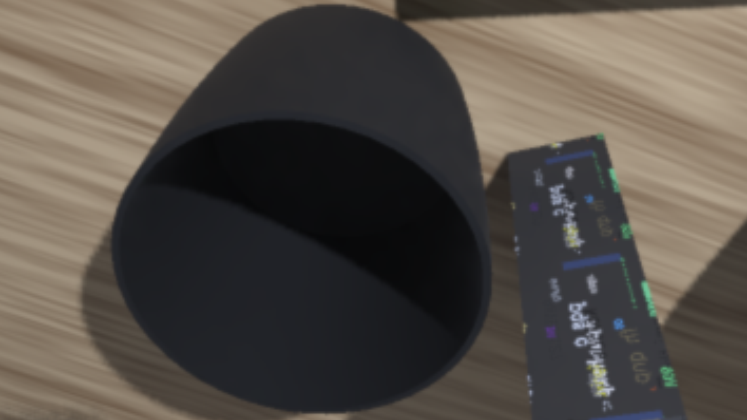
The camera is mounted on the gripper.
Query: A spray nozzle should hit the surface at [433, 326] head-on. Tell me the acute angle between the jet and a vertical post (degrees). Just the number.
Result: 89
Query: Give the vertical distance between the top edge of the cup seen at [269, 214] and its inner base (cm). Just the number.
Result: 7.4
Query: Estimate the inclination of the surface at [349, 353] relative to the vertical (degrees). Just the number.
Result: 2
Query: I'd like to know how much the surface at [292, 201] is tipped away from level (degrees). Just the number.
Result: 0
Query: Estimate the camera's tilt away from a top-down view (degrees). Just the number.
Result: 35
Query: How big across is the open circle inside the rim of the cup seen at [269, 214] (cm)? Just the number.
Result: 9.2
